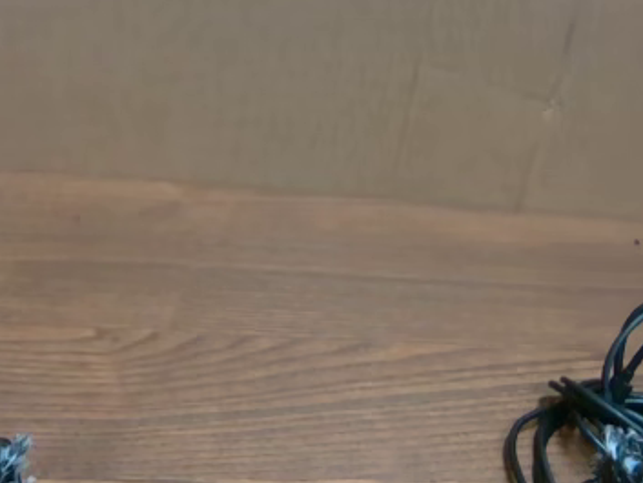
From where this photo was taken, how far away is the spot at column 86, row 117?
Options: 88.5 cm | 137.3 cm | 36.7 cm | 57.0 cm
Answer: 57.0 cm
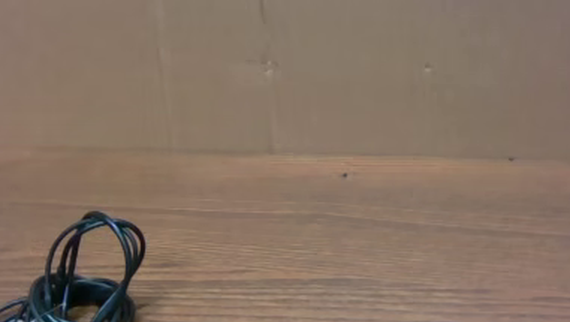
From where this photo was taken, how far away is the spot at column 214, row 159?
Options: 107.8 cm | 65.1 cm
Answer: 65.1 cm
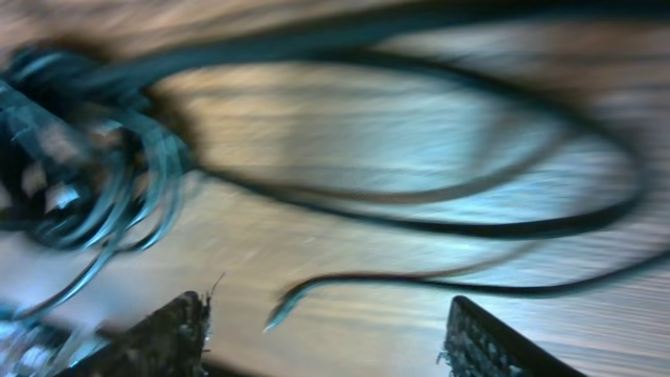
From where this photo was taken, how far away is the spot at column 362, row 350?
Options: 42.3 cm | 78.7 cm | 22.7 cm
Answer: 22.7 cm
